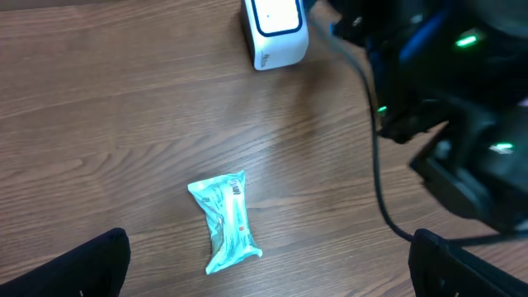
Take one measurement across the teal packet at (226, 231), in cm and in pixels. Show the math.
Actual size ≈ 12.1 cm
Edges: (215, 177), (234, 263)
Apparent size = √((234 − 215)² + (263 − 177)²) = 88 px
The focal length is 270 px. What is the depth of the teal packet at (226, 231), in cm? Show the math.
Depth = focal length × actual size ÷ apparent size = 270 × 12.1 ÷ 88 = 37.1 cm
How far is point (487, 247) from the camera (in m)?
0.454
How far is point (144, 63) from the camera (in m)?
0.430
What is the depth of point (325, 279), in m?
0.405
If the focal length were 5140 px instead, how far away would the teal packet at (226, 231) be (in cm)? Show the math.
Depth = focal length × actual size ÷ apparent size = 5140 × 12.1 ÷ 88 = 706.8 cm
